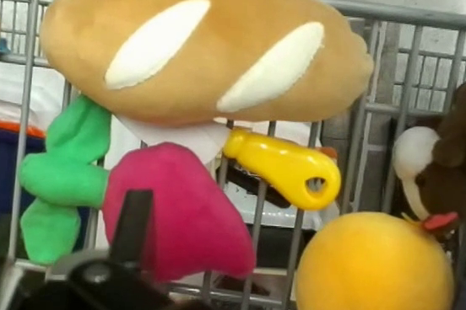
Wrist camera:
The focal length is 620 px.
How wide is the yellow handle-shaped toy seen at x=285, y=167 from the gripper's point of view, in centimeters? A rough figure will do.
Looks like 2 cm.
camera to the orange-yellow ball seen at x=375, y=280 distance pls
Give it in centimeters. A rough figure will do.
The depth is 25 cm.
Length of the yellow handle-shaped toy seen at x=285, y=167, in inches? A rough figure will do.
It's 2 in long.
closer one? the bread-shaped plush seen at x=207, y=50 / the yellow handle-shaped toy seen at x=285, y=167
I'd say the bread-shaped plush.
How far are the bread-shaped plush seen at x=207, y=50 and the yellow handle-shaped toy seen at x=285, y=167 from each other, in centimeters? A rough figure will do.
They're about 8 cm apart.
